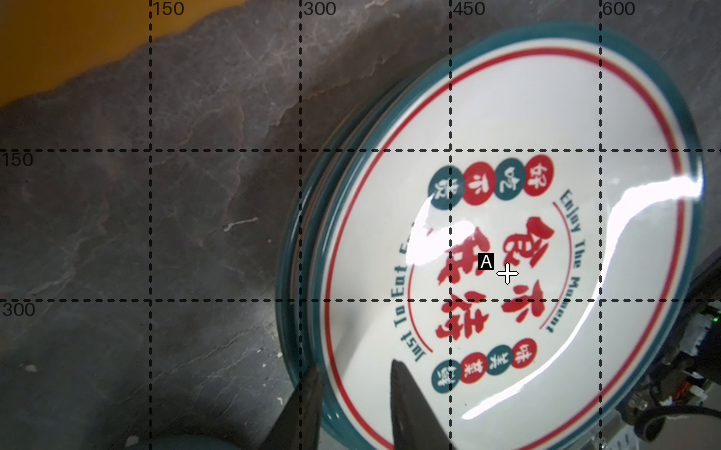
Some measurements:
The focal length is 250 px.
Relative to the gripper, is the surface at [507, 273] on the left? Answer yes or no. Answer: No.
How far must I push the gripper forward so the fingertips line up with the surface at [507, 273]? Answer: 4.6 cm.
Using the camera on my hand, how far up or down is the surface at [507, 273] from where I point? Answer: Up by 0.9 cm.
